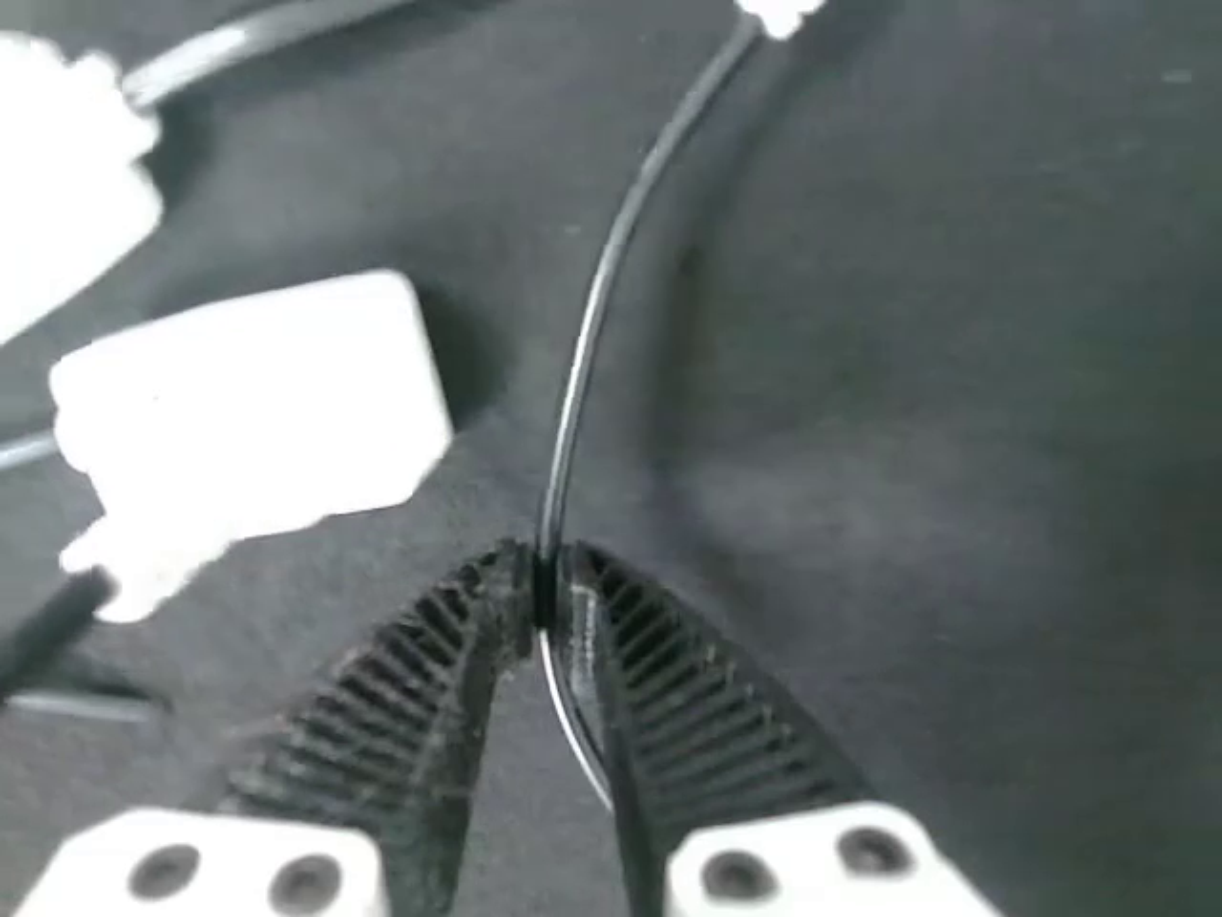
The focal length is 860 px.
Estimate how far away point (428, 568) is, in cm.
14.9
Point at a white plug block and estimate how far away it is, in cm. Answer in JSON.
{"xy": [231, 421], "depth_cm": 12.2}
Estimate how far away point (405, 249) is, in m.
0.129
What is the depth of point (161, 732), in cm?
16.5
